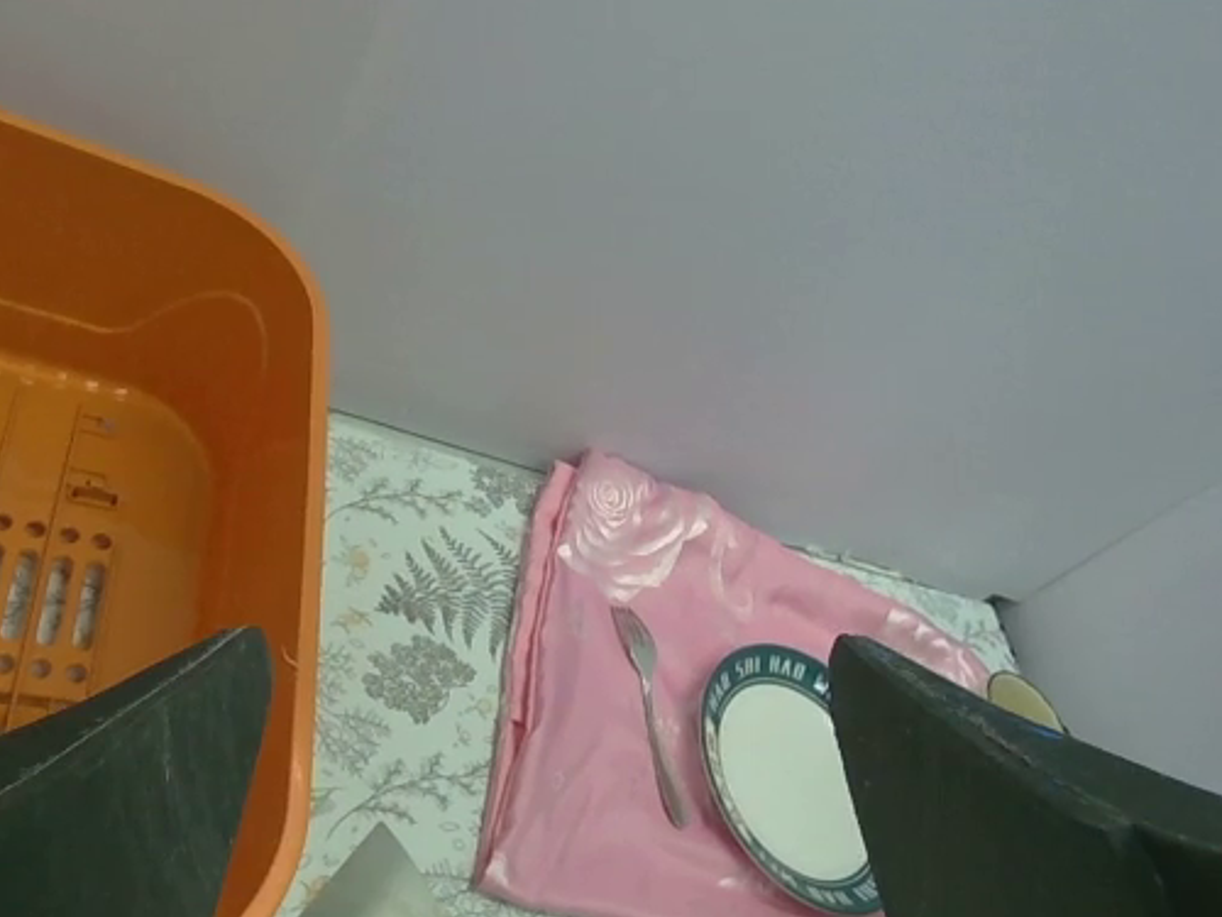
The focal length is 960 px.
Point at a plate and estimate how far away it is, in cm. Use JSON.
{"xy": [773, 751], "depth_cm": 68.8}
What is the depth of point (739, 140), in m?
0.547
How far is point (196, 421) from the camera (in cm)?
55.4
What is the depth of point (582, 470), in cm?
72.7
